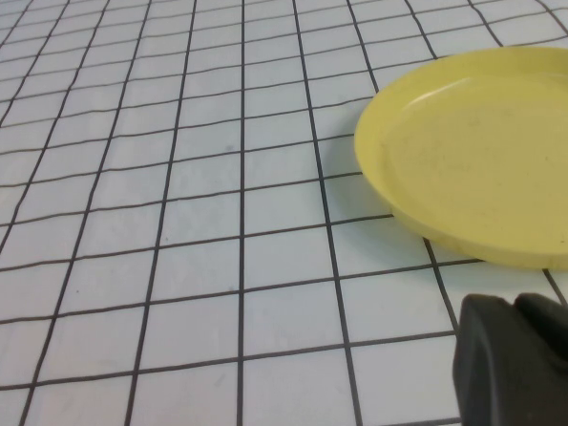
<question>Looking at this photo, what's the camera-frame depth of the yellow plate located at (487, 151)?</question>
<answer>The z-distance from the camera to the yellow plate located at (487, 151) is 333 mm.</answer>
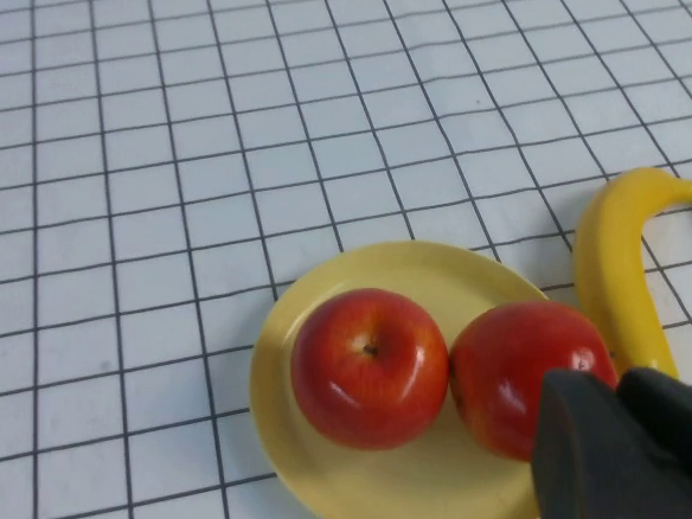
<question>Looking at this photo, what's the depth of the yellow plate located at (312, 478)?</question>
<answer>The z-distance from the camera to the yellow plate located at (312, 478) is 367 mm.</answer>
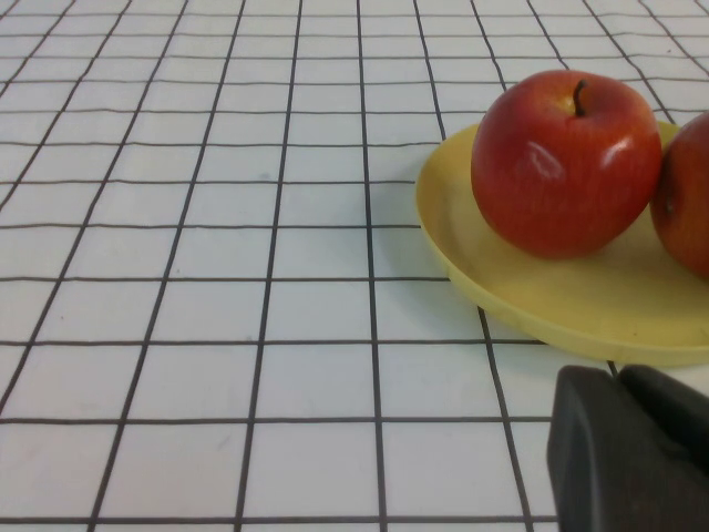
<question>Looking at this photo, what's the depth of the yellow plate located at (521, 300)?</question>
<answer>The z-distance from the camera to the yellow plate located at (521, 300) is 296 mm.</answer>
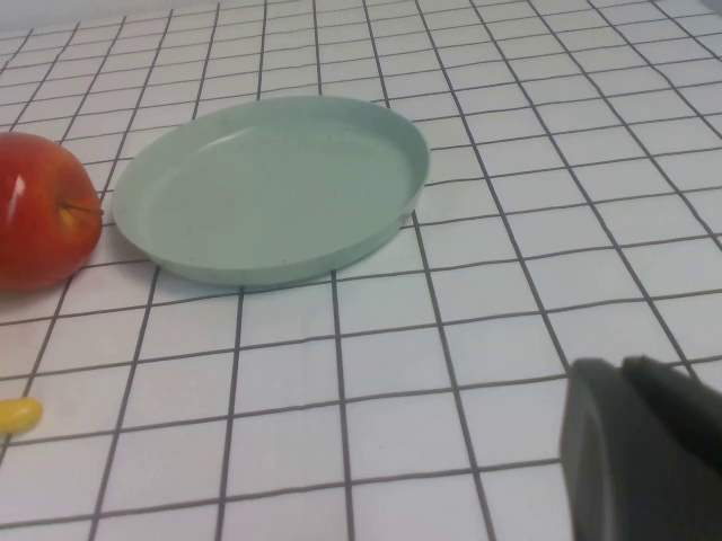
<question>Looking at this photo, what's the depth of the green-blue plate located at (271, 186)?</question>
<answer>The z-distance from the camera to the green-blue plate located at (271, 186) is 432 mm.</answer>
